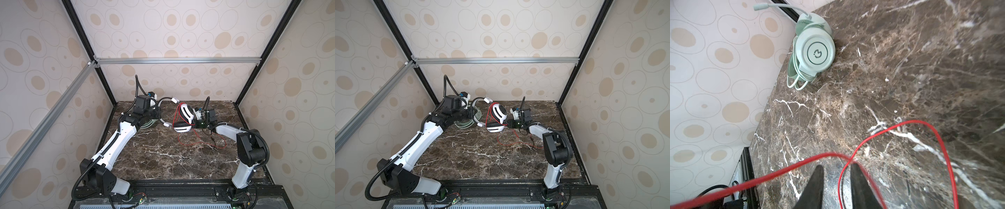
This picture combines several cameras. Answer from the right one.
Checking: how far is the point at (965, 89) from my camera right now? No need to be exact. Spell it out.
Six inches.
How far back from the point at (925, 13) is the point at (760, 104) along the optical axis? No need to be exact. Spell it out.
Eighteen inches.
How far is the point at (781, 45) from me, looking through this camera? No need to be exact. Spell it out.
Twenty-five inches.
Which is the more faraway one, the point at (722, 42) or the point at (802, 34)?
The point at (722, 42).
I'd like the distance from the camera to the point at (746, 166). No need to be exact. Spell it out.
Twenty-two inches.
How far is the point at (746, 166) to the point at (760, 104)? No need to be exact. Spell it out.
Eleven inches.
Quick check: how far is the point at (925, 13) from the point at (781, 45)? No need to be exact. Spell it out.
Twenty-six inches.
